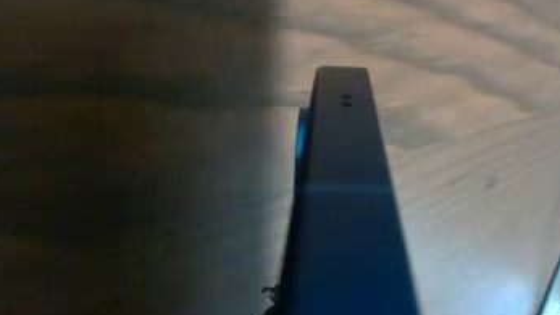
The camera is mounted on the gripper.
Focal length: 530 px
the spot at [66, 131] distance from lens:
7 cm
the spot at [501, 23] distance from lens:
16 cm
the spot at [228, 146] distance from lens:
10 cm
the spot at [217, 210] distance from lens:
10 cm
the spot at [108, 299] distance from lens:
9 cm
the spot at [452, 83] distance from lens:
15 cm
